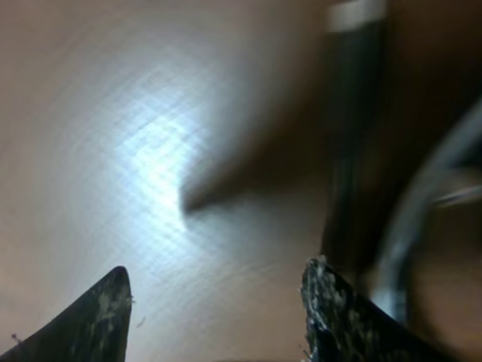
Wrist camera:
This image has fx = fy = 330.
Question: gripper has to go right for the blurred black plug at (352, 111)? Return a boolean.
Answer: True

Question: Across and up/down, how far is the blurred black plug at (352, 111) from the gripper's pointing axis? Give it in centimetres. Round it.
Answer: Right: 4 cm, up: 5 cm.

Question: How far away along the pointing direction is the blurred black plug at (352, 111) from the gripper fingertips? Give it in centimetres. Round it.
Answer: 1 cm.

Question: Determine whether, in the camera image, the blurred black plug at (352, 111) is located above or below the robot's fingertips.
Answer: Above.

